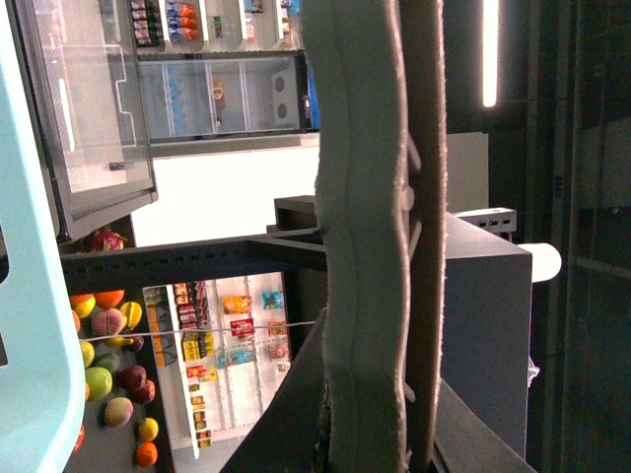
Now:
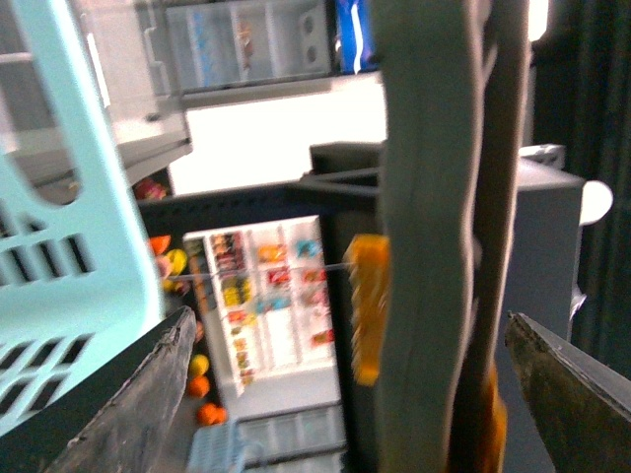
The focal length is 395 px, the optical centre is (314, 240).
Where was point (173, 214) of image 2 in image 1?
[127, 267]
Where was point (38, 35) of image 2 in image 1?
out of view
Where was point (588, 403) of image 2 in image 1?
on the gripper
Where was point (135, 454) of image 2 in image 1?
on the gripper
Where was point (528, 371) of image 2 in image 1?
on the gripper
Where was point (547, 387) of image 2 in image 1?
on the gripper
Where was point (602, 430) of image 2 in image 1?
on the gripper
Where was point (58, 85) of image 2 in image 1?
out of view
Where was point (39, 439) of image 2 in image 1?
on the gripper
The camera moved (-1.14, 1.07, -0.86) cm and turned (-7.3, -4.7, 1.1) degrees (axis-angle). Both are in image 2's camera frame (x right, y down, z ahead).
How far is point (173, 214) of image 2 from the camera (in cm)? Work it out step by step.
In image 1: (127, 267)
Lens distortion: small
Corrected for the turn = (127, 267) rotated by (7.3, 4.7, -1.1) degrees = (166, 220)
Shift in x = 166 − 173 = -7 px, too small to triangulate
Depth ≈ 65.7 cm
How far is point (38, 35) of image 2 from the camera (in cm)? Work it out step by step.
In image 1: out of view, so can't triangulate
Depth ≈ 19.1 cm
